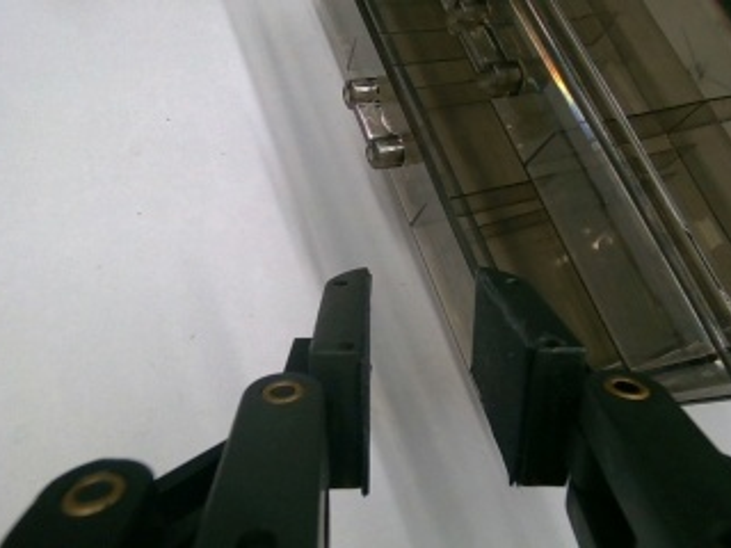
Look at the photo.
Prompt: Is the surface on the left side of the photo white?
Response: Yes, it is white.

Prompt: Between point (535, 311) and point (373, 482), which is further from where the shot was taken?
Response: point (373, 482)

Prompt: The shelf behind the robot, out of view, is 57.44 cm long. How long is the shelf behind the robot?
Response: 57.44 cm

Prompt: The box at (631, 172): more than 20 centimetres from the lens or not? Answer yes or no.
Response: no

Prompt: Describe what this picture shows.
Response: Two black gripper fingers reach over a white surface, with a see-through plastic container divided into compartments at the upper right.

